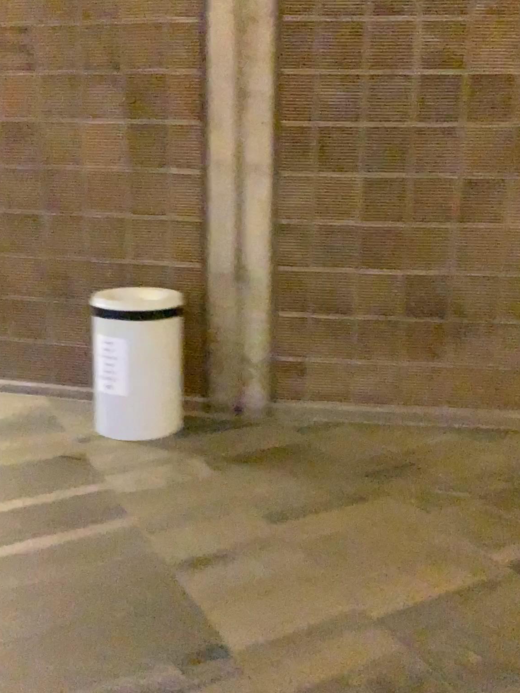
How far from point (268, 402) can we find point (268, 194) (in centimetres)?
115

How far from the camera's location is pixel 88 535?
275cm

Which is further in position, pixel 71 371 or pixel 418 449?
pixel 71 371

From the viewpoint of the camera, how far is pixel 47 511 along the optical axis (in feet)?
9.60

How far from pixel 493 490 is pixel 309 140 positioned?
6.39 feet

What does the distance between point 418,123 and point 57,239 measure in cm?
208

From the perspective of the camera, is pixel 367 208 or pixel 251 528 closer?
pixel 251 528

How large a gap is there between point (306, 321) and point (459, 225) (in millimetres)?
961

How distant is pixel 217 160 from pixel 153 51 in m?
0.66

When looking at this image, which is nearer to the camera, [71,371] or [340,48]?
[340,48]

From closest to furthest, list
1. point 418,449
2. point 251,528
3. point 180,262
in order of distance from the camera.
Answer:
point 251,528 → point 418,449 → point 180,262

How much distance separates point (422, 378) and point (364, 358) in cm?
34

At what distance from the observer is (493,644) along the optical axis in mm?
2146

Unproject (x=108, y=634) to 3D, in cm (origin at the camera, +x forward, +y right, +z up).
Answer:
(219, -44, -84)

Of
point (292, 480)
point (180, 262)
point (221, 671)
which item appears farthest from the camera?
point (180, 262)

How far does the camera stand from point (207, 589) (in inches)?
94.9

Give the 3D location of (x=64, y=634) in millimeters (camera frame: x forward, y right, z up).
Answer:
(2195, -571, -840)

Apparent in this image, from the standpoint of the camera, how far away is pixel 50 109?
3939 mm

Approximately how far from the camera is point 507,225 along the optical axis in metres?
3.74

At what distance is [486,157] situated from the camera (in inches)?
144

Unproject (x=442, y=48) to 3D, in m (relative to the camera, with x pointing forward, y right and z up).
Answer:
(3.55, 0.92, 1.50)

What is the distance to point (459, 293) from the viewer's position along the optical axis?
3.86 m

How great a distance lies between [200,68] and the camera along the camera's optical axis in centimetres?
367
